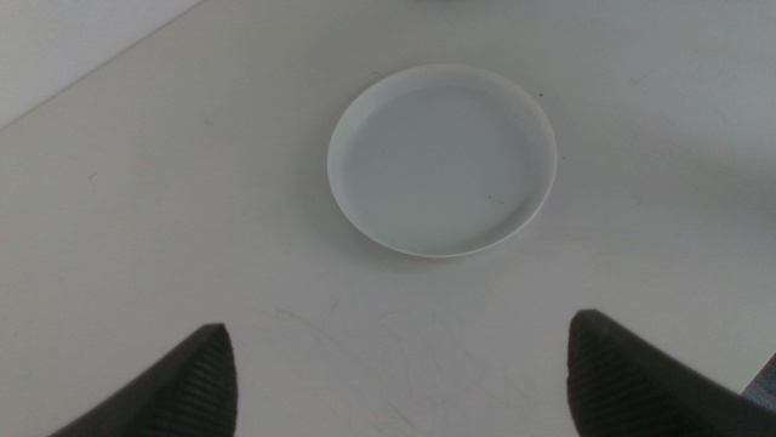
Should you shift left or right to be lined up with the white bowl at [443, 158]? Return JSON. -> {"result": "right"}
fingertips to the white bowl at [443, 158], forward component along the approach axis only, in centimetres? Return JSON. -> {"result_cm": 36}
